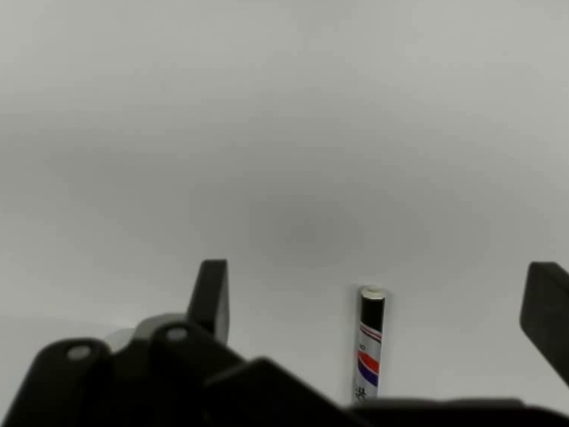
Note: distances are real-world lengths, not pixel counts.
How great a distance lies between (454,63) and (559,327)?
9.58 inches

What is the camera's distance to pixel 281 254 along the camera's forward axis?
37.8 centimetres

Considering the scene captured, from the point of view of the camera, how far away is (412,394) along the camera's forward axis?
404 mm

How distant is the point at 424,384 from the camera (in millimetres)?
402

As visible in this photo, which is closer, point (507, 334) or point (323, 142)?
point (323, 142)

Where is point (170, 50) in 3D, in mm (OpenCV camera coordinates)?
(-72, -102, 346)

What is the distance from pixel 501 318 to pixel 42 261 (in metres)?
0.322

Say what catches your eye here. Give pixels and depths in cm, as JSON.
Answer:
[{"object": "pen", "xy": [370, 346], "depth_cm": 39.2}]

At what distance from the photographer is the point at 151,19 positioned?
342mm

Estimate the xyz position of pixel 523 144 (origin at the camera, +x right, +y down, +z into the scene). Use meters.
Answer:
(0.155, -0.045, 0.360)

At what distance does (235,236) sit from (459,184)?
0.153m

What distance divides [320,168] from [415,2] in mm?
117

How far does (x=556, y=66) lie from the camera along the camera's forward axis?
13.73 inches

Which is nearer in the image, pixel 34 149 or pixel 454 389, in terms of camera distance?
pixel 34 149

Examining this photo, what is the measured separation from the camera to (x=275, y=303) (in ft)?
1.268

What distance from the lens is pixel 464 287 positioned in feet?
1.260

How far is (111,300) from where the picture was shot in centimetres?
38.6

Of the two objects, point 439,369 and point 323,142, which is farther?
point 439,369
